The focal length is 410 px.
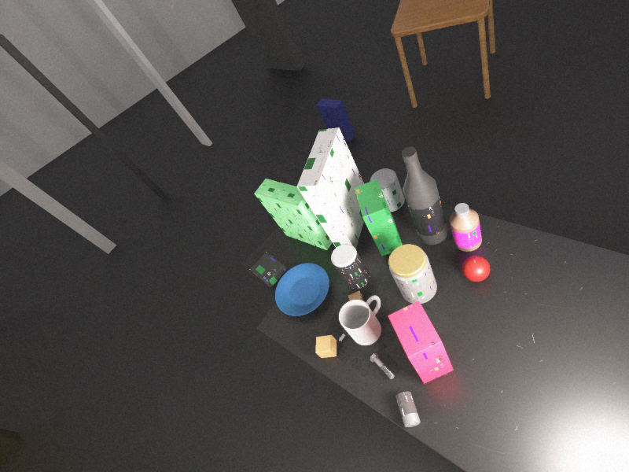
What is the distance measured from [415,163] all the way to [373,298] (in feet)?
1.050

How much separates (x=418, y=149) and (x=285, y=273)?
4.125 feet

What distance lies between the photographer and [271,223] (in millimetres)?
2224

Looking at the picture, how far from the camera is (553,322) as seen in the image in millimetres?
848

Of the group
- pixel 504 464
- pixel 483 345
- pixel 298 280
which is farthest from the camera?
pixel 298 280

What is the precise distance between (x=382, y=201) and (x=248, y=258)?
508mm

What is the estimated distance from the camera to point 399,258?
0.910 metres

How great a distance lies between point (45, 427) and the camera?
2023mm

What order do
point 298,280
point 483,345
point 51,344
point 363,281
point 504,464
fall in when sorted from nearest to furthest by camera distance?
point 504,464 < point 483,345 < point 363,281 < point 298,280 < point 51,344

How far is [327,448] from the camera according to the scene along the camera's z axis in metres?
1.457

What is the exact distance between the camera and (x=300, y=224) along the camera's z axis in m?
1.130

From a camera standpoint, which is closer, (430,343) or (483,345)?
(430,343)

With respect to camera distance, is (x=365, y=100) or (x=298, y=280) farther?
(x=365, y=100)

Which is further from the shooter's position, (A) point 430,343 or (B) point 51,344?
(B) point 51,344

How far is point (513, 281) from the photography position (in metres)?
0.928

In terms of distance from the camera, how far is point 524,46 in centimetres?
224.2

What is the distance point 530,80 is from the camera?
2081mm

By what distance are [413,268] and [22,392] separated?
2380mm

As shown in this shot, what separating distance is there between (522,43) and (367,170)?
3.693ft

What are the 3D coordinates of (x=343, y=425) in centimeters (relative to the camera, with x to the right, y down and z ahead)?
(10.6, 68.5, 147.7)

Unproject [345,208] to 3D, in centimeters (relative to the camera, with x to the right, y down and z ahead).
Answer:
(8.2, -7.1, 107.7)

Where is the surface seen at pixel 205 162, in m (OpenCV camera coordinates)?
(-0.750, -0.506, 2.821)

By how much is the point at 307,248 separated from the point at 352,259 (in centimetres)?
26.2
